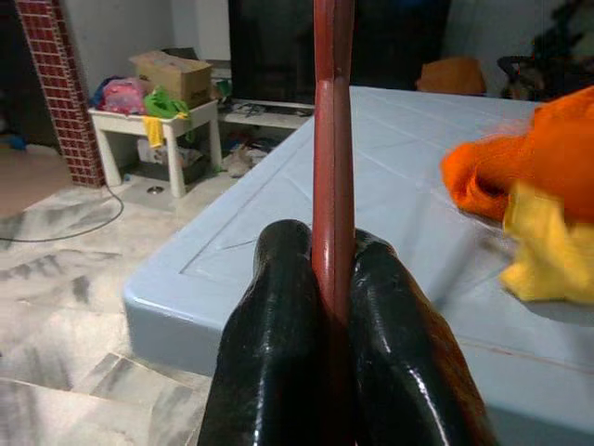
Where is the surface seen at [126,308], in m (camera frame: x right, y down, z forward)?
(-0.095, 0.048, 0.205)

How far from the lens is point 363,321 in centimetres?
6.2

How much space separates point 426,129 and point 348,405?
545 mm

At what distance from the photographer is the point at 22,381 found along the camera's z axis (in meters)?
0.975

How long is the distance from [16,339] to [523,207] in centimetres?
134.0

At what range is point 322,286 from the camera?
0.071 meters

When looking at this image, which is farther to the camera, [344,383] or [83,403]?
[83,403]

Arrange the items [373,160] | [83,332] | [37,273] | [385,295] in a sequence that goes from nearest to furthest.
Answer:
1. [385,295]
2. [373,160]
3. [83,332]
4. [37,273]

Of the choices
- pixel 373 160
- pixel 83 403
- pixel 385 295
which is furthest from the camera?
pixel 83 403

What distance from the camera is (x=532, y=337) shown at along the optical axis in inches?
7.57

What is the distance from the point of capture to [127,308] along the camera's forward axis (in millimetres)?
205

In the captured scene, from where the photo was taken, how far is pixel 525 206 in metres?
0.236

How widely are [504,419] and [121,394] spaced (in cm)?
102.4

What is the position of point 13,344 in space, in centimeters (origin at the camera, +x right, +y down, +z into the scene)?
(-82.5, 35.5, 107.2)

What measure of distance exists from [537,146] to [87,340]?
1.223m

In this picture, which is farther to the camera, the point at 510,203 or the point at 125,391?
the point at 125,391

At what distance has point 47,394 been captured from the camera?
948 mm

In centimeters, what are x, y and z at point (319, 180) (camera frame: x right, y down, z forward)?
(0.4, -0.9, 8.5)

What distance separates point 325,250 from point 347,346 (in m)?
0.019

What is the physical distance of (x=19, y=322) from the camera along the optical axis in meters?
1.140

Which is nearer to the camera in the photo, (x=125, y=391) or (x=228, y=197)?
(x=228, y=197)

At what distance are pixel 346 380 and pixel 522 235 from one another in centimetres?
21.4

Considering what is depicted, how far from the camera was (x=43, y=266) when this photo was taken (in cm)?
138.0
